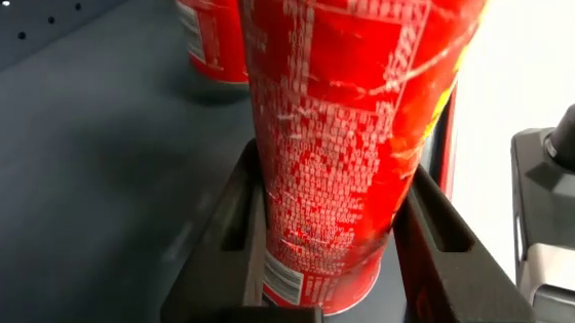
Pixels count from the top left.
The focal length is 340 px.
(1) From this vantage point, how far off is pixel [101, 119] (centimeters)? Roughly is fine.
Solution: About 23 centimeters.
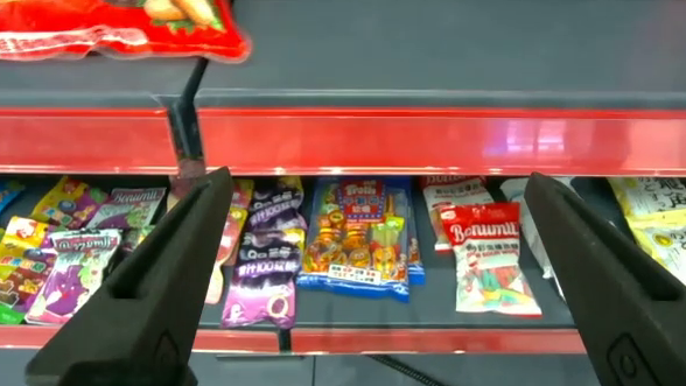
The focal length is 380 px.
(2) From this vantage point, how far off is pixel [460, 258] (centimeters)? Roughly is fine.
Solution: About 56 centimeters.
